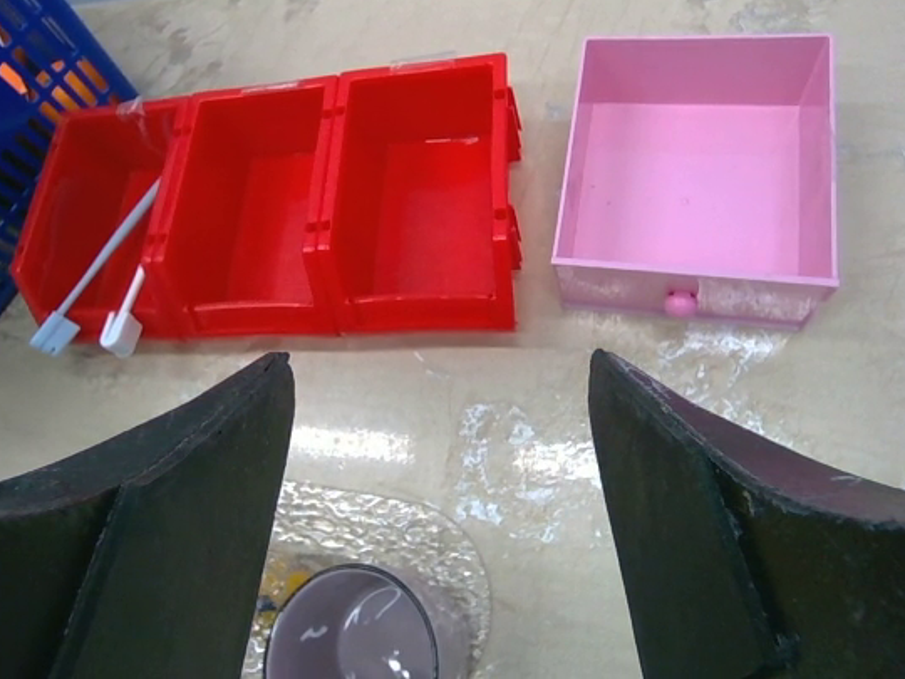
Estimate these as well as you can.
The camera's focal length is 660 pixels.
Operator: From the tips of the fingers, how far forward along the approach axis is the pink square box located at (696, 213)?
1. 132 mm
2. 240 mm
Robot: 2
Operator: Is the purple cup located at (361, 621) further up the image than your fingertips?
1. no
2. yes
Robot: 1
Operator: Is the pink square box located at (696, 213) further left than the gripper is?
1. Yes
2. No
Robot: 2
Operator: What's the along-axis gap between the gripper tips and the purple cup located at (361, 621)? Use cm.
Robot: 1.0 cm
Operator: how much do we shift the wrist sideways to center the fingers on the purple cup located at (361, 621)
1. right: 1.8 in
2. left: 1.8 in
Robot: 2
